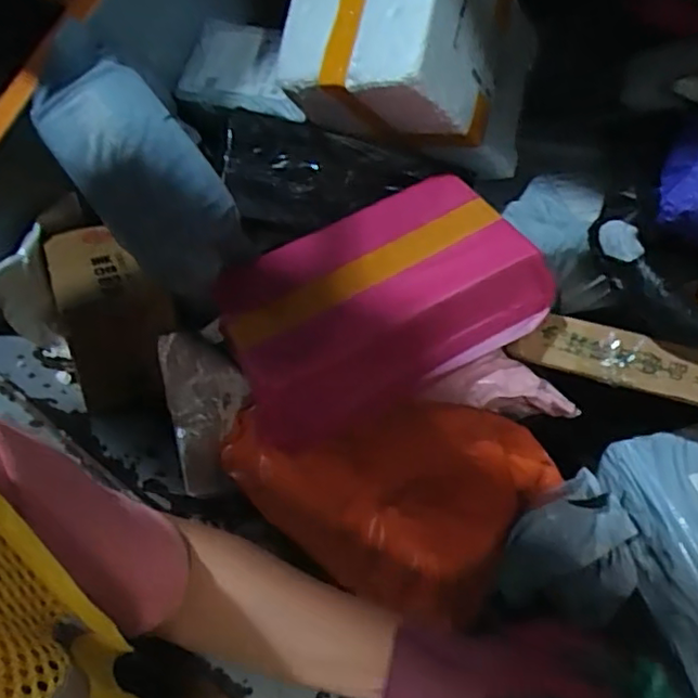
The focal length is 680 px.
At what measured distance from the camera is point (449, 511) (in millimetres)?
610

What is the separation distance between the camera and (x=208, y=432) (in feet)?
2.288

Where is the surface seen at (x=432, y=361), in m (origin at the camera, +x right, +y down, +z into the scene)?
(0.076, 0.011, 0.614)

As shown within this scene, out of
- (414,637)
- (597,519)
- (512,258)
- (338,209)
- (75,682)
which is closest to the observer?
(75,682)

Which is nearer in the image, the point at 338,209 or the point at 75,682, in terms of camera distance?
the point at 75,682

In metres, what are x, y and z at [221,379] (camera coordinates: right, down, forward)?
(-0.135, 0.033, 0.717)

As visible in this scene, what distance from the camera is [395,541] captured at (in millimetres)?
585

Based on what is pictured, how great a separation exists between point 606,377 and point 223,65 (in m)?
0.573

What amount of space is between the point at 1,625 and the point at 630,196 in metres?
0.617

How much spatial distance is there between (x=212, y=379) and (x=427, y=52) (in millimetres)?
382

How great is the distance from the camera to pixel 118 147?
2.121 ft

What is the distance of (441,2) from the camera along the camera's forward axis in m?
0.607

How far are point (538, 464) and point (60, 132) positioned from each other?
0.589m

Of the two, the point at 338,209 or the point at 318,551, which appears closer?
the point at 318,551

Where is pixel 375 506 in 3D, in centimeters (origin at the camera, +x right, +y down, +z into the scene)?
(2.4, 14.3, 61.3)

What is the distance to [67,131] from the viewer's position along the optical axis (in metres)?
0.654

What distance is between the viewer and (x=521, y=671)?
423mm

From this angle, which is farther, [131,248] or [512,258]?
[131,248]

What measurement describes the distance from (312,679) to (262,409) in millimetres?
245

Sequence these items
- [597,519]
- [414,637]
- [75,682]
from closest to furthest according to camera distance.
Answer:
[75,682]
[414,637]
[597,519]

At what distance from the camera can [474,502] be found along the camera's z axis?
2.025 ft

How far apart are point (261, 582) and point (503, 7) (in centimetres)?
59.9

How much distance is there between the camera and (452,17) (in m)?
0.628
